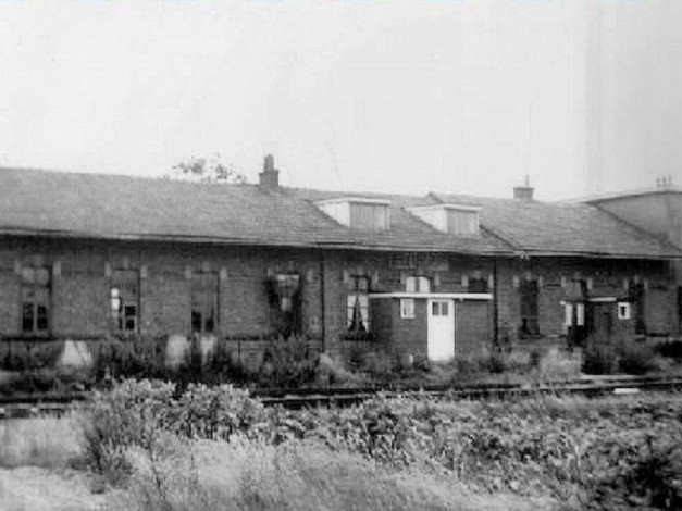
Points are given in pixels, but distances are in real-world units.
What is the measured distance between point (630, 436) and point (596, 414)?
228 inches

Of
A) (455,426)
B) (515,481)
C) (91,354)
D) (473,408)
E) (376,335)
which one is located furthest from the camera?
(376,335)

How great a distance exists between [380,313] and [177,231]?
6809mm

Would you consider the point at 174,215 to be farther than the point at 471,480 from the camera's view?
Yes

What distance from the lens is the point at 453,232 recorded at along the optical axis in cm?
3482

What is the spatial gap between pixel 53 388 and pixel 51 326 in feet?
12.0

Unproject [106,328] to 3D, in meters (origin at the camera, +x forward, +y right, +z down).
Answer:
(27.54, -6.07, 1.90)

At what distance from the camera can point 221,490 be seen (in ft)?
30.7

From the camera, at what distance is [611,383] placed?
1008 inches

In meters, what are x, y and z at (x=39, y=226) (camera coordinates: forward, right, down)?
(26.32, -7.44, -0.71)

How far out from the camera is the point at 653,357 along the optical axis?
31.5 meters

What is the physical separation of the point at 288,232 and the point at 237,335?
343cm

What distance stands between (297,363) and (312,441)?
1481 centimetres

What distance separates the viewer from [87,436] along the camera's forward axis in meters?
11.7

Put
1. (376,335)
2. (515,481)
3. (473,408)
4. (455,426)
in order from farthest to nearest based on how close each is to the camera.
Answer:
1. (376,335)
2. (473,408)
3. (455,426)
4. (515,481)

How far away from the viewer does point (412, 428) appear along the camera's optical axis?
11156mm

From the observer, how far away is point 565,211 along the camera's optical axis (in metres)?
40.6

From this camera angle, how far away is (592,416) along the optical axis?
1451cm

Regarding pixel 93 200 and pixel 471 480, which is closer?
pixel 471 480

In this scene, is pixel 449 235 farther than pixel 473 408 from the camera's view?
Yes

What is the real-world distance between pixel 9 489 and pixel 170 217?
1944 centimetres

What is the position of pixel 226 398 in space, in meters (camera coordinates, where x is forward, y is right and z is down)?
(12.38, -1.32, 1.66)

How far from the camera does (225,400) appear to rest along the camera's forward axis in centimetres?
1234
